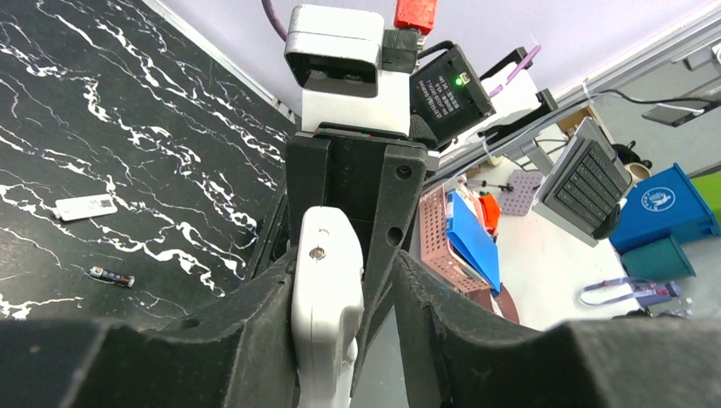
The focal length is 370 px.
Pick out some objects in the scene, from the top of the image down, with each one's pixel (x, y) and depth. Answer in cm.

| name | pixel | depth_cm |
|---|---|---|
| black keyboard | [591, 185] | 78.2 |
| green box | [708, 186] | 229.0 |
| blue plastic bin | [665, 204] | 212.5 |
| white rectangular eraser | [75, 208] | 39.3 |
| blue folder | [464, 231] | 86.4 |
| black battery | [96, 272] | 38.2 |

